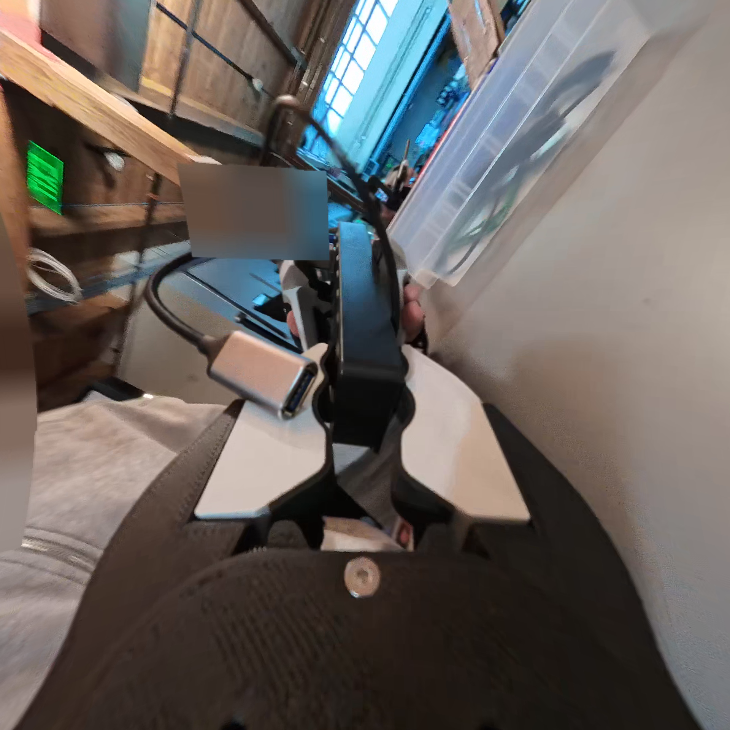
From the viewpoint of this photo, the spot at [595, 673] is 41 mm away.
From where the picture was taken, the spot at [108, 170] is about 3134 mm away.
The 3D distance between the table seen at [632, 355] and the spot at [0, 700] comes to 345 mm.
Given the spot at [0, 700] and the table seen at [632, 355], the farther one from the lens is the spot at [0, 700].
